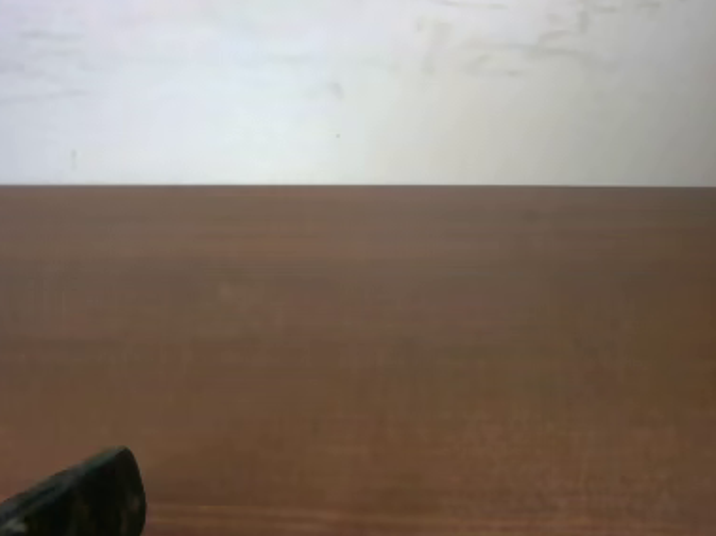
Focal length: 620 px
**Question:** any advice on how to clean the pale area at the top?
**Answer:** wipe it gently with a soft, slightly damp cloth so the marks don't get worse.

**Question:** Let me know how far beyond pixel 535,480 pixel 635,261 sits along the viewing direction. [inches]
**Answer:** 7.0 in

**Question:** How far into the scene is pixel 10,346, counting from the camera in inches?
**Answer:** 17.2 in

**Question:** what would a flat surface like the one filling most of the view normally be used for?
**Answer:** putting things on

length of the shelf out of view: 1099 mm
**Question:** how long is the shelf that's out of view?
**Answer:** the shelf is 1099 mm long.

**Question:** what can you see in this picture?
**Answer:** a mostly bare brown surface with a scuffed white wall behind it, and the tip of something dark poking in at the bottom left.

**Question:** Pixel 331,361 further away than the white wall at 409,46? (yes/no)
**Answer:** no

